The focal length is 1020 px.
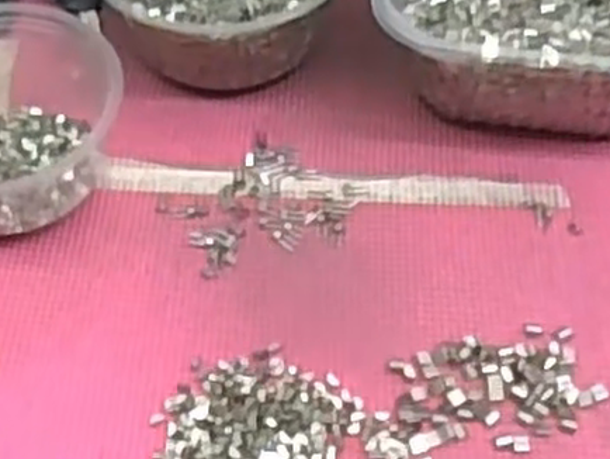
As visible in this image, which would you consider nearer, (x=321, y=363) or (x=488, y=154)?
(x=321, y=363)

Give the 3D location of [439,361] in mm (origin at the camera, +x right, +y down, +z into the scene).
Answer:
(58, 56, 443)

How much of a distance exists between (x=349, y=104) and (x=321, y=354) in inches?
5.83

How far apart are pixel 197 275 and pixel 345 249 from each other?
0.229 feet

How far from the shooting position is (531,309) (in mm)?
459

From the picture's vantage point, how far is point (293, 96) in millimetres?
535

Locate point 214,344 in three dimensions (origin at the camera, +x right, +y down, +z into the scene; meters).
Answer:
(-0.040, 0.050, 0.448)

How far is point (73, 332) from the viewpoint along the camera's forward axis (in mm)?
452

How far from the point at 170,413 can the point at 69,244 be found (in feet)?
0.34

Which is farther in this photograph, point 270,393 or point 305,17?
point 305,17

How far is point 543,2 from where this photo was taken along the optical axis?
53.0 cm

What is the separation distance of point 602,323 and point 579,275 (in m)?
0.03

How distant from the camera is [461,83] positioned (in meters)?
0.49

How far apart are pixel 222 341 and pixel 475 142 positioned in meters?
0.17

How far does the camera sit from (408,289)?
18.39 inches

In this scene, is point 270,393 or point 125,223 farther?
point 125,223

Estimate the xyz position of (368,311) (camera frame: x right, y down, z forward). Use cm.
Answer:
(2.9, 3.7, 46.0)

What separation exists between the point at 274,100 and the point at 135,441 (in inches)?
7.80

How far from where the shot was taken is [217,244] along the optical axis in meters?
0.48

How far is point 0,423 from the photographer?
42.7cm

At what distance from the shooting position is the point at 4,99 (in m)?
0.53
